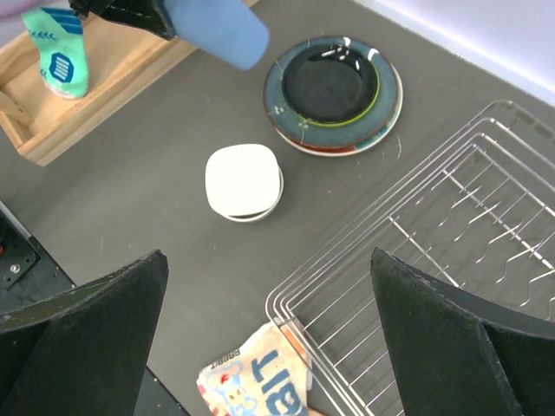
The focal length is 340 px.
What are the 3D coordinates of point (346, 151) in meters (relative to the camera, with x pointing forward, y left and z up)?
(0.516, -0.105, 0.091)

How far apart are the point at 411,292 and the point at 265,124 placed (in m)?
0.508

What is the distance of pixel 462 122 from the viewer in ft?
1.759

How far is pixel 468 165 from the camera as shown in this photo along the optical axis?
1.687 ft

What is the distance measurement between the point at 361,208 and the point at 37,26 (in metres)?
0.592

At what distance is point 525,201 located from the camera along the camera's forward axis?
0.484 meters

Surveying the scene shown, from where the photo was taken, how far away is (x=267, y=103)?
0.550 metres

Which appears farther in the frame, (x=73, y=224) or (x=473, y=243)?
(x=73, y=224)

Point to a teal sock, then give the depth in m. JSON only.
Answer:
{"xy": [56, 52], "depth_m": 0.588}

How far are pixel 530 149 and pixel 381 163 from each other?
8.70 inches

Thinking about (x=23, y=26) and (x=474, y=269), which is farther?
(x=23, y=26)

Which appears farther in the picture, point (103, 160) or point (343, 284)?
point (103, 160)

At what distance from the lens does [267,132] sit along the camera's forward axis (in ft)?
1.887

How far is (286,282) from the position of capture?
50.0cm

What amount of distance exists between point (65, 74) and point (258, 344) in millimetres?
574

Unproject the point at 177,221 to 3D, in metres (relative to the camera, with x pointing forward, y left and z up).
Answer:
(0.549, 0.162, -0.017)

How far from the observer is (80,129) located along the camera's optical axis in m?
0.606

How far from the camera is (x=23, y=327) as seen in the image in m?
0.068
